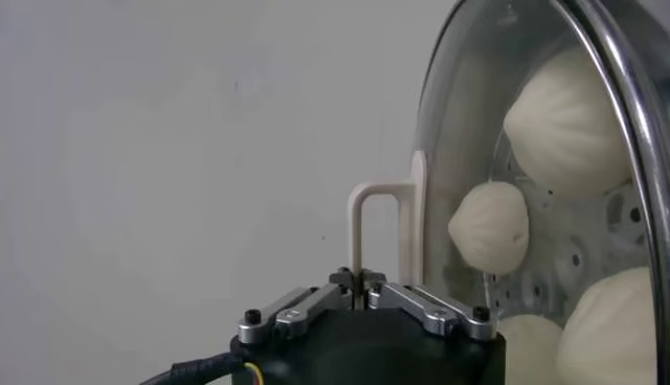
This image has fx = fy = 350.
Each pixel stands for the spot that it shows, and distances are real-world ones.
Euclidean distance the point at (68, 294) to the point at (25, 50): 14.6 inches
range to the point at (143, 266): 21.2 inches
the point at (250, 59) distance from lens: 19.3 inches
